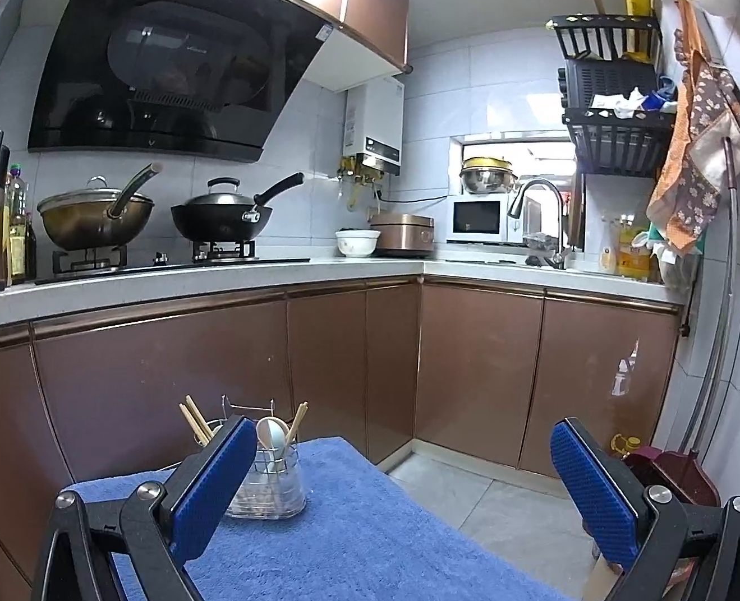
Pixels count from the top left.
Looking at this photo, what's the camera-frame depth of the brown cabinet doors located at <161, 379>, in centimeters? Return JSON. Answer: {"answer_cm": 54.0}
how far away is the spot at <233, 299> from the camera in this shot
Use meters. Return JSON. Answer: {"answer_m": 0.659}
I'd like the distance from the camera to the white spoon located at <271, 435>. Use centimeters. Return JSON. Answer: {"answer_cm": 42.9}
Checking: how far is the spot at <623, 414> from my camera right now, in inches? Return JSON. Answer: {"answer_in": 32.2}
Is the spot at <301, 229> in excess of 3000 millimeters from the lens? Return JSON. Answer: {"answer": false}
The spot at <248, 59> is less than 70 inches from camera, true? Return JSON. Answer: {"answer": true}
